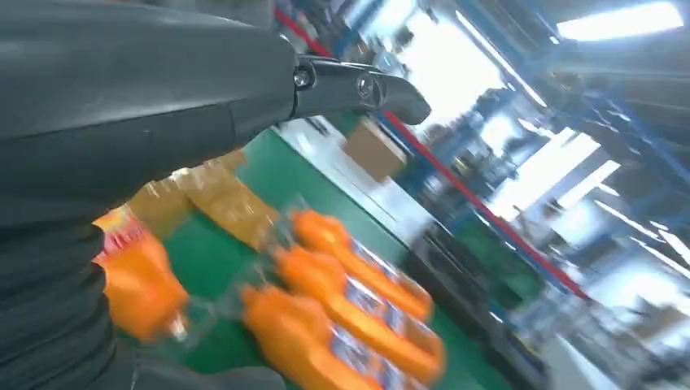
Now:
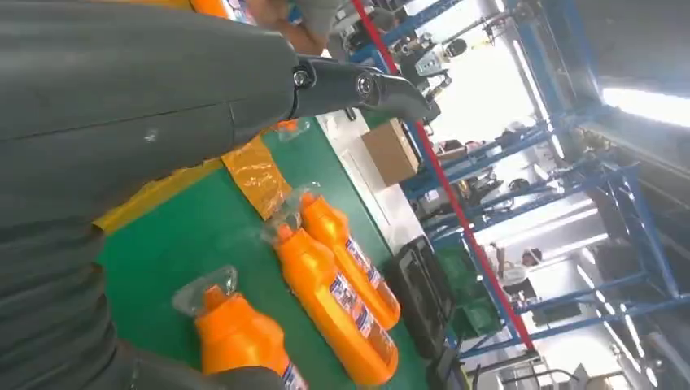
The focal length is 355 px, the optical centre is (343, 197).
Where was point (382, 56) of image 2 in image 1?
hidden
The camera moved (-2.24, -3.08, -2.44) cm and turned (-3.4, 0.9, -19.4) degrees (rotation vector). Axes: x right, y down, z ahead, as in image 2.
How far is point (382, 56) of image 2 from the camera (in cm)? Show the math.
In image 1: hidden, so can't triangulate
Depth by eye ≈ 224.2 cm
